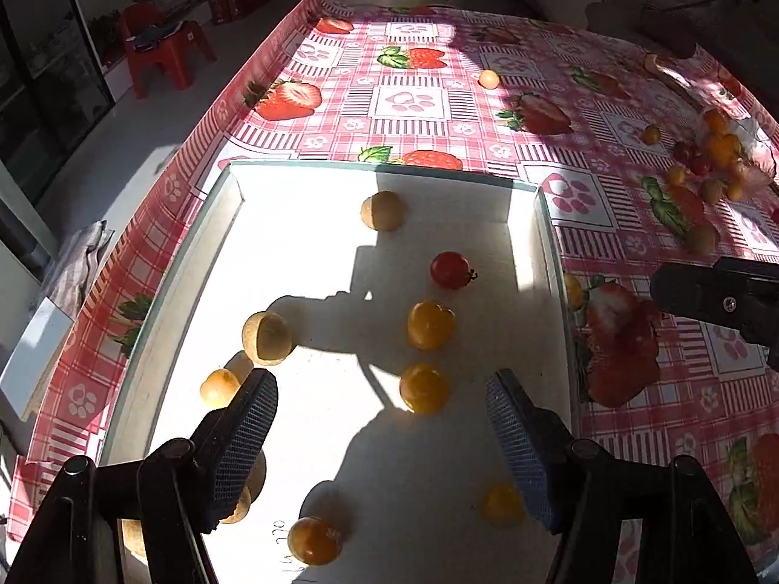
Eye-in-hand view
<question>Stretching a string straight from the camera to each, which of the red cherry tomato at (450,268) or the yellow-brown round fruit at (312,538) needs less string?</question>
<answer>the yellow-brown round fruit</answer>
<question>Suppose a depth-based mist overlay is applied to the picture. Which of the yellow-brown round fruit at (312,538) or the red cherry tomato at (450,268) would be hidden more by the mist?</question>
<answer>the red cherry tomato</answer>
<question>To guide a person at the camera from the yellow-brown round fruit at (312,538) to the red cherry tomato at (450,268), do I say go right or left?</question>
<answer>right</answer>
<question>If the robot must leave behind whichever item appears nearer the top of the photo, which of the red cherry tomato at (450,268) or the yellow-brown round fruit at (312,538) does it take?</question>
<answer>the yellow-brown round fruit</answer>
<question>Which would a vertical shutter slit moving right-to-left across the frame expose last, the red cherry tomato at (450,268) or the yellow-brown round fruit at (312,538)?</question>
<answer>the yellow-brown round fruit</answer>
